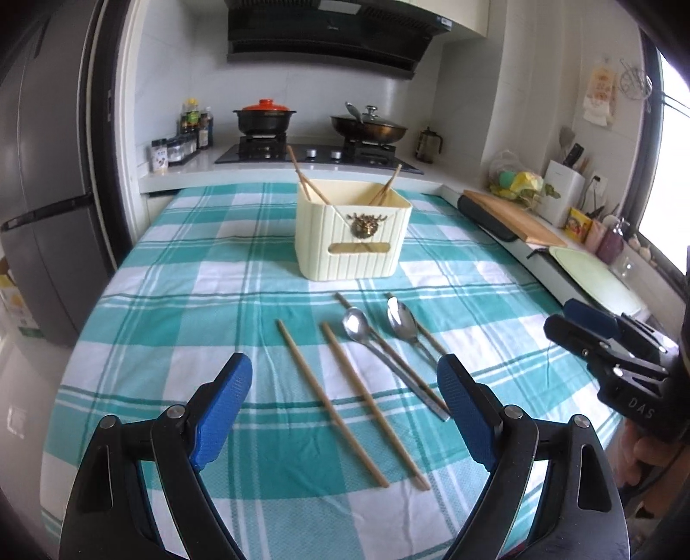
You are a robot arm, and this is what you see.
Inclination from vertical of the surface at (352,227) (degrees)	2°
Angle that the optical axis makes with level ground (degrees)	36°
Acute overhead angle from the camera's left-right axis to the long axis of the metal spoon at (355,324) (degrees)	47°
